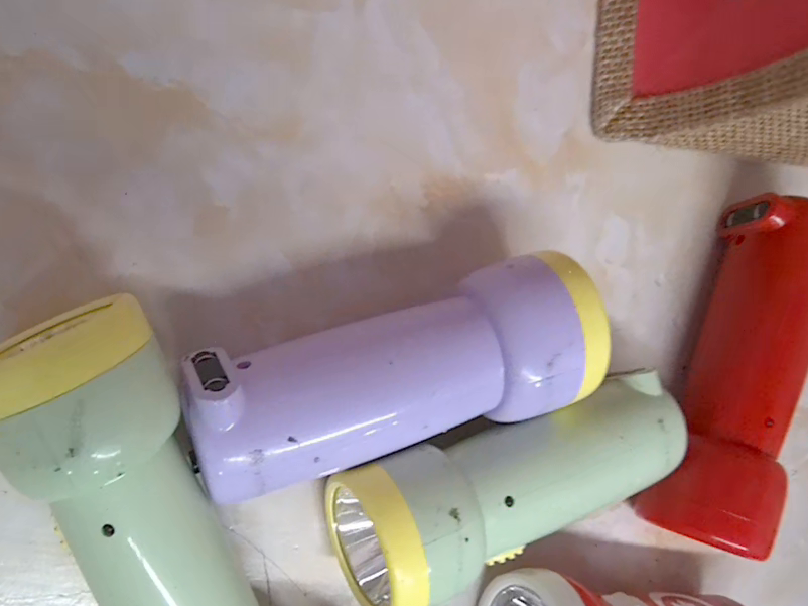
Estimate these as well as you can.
- Which way, left or right in the image, would the lilac flashlight at (305,408) be shoved if the red flashlight at (721,496) were pushed straight into it?
- Left
- If the lilac flashlight at (305,408) started tipping sideways toward the red flashlight at (721,496), which side of the lilac flashlight at (305,408), left or right as the camera sees it, would need a brace?
- Right
